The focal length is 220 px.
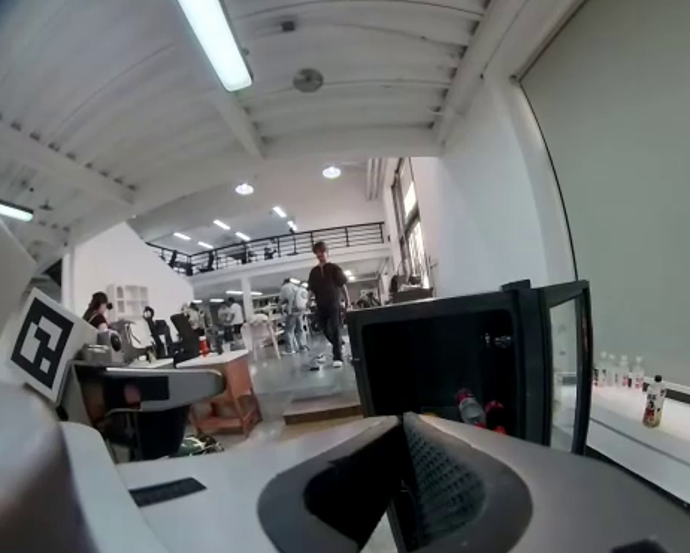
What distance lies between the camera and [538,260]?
1140 millimetres

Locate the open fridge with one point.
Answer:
(442, 359)

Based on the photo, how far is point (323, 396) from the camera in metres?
2.570

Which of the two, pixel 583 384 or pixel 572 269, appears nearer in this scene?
pixel 583 384

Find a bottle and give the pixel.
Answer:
(472, 407)

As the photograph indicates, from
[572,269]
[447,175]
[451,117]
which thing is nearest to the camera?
[572,269]

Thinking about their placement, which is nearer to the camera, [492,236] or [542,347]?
[542,347]

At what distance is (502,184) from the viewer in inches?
57.66

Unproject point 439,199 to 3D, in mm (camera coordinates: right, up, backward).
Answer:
(1268, 1101, -2889)

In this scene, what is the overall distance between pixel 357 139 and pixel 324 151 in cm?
42.0

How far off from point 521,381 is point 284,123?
2982 mm

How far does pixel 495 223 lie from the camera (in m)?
1.643

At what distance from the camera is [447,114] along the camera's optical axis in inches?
81.75

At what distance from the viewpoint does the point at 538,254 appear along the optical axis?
1.139 m

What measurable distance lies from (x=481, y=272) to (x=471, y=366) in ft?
5.374

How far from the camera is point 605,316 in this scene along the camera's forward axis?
30.38 inches

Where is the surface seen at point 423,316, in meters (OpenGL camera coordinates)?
(0.169, -0.086, -0.464)

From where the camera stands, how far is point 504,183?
1.444 m

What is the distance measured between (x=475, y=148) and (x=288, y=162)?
206.1 cm
